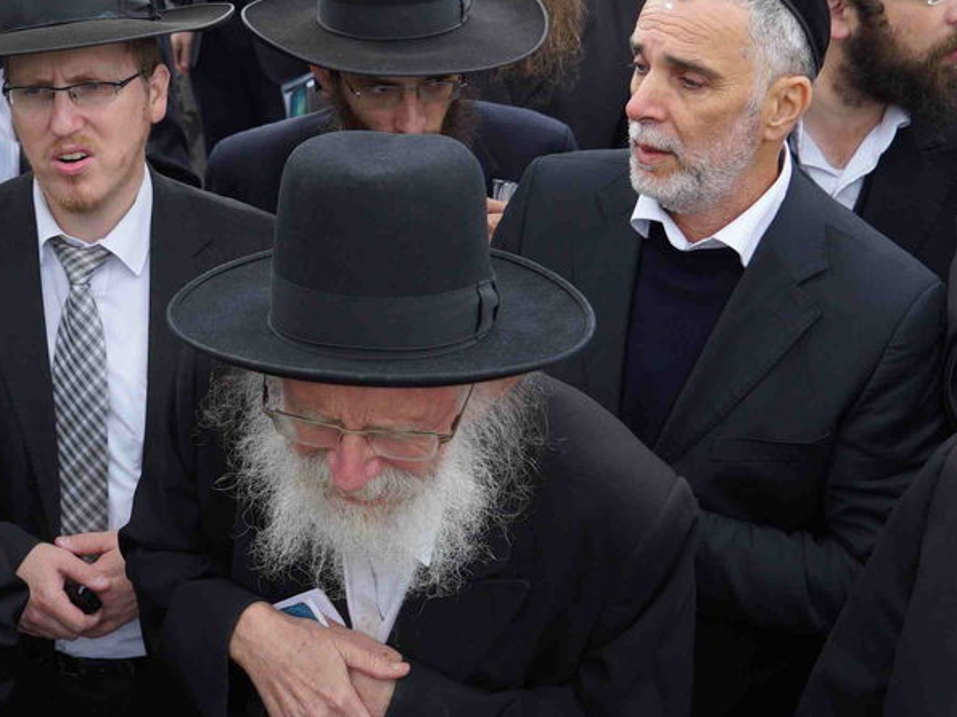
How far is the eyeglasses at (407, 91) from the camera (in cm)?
170.7
